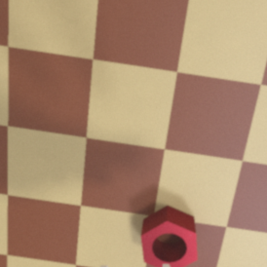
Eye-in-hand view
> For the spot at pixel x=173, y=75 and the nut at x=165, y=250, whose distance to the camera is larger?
the nut at x=165, y=250
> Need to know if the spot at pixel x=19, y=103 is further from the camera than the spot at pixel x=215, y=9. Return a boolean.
true
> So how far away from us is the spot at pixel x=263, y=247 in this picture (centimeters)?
21.7 cm
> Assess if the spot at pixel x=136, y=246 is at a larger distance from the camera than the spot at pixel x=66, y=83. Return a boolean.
true
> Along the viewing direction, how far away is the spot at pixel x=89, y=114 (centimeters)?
19.8 cm
